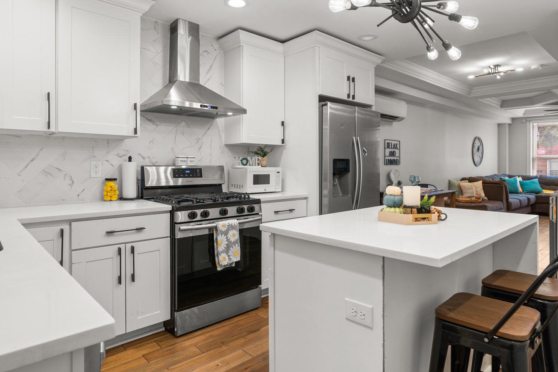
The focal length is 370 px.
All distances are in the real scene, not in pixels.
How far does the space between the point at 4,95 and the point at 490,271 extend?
122 inches

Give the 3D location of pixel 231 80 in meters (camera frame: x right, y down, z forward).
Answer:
(-0.46, -1.04, 3.57)

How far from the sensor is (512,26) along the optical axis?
3.22 m

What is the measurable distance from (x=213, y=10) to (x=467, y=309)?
9.01 ft

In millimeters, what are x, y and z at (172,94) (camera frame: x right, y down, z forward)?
(-821, -714, 2842)

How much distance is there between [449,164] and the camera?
795 centimetres

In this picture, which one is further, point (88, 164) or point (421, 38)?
point (421, 38)

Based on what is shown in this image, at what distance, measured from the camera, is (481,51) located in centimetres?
455

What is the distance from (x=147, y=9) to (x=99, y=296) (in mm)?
2067

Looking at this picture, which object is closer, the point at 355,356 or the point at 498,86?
the point at 355,356

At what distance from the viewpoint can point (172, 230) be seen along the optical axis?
263 centimetres

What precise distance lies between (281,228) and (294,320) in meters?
0.43

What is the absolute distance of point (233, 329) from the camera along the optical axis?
8.99 ft

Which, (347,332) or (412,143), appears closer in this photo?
(347,332)

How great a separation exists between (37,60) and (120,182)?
1089 millimetres

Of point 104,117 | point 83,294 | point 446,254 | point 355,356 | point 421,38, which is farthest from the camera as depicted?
point 421,38

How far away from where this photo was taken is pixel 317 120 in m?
3.50

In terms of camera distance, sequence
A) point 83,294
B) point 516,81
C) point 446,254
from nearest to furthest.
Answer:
point 83,294 → point 446,254 → point 516,81

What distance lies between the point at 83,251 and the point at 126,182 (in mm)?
788

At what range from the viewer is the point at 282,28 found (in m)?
3.33

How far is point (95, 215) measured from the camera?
231 cm

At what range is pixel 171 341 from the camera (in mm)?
2589

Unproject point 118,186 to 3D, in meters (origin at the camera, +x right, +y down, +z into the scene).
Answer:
(-1.32, 0.00, 3.08)
